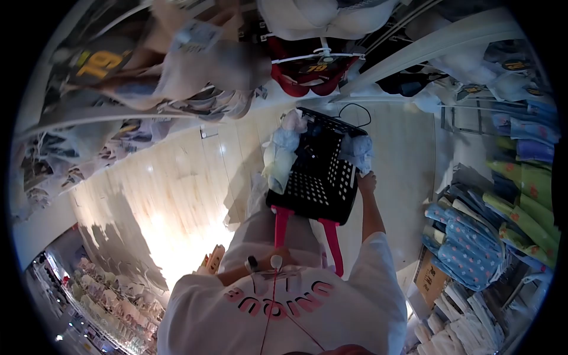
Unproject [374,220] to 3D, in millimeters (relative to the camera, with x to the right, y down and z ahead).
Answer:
(265, 113, 503)

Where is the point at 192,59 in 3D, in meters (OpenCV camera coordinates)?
(-0.127, -0.167, 0.176)

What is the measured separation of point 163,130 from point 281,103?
0.571m

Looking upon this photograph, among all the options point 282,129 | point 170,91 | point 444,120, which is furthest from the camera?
point 444,120

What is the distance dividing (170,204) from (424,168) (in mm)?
2323

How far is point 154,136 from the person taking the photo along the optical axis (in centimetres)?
53.3

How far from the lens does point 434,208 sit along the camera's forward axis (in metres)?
1.191

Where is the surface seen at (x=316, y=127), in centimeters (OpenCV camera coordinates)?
(19.3, -37.2, 115.6)

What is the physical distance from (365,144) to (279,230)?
0.547m

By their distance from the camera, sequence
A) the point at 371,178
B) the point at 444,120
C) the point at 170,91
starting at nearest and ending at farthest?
the point at 170,91 → the point at 371,178 → the point at 444,120

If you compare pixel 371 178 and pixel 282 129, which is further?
pixel 282 129

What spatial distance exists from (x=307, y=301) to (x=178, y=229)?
5.302ft

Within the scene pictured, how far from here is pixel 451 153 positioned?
1.122 meters

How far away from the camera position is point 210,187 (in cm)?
134.5

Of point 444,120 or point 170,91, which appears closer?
point 170,91

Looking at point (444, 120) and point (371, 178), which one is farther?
point (444, 120)

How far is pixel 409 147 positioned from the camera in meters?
1.303

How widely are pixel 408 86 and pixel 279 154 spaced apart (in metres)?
0.613

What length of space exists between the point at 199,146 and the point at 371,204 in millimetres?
1217

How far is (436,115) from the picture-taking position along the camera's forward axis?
110.1 cm

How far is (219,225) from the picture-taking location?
4.805ft

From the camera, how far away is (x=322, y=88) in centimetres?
54.7

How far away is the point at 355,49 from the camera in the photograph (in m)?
0.477
